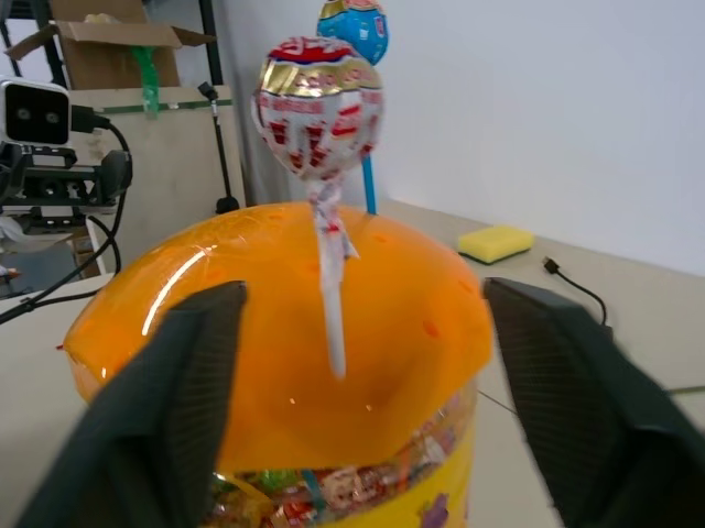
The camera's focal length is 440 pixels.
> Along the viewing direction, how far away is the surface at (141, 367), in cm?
6.5
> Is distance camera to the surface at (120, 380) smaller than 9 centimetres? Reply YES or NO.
YES.
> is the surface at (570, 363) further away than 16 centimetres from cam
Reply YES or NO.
NO.
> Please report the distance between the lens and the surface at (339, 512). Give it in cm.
13.0
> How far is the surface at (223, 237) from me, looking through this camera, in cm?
17.8
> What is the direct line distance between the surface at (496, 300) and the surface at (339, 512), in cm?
8.3
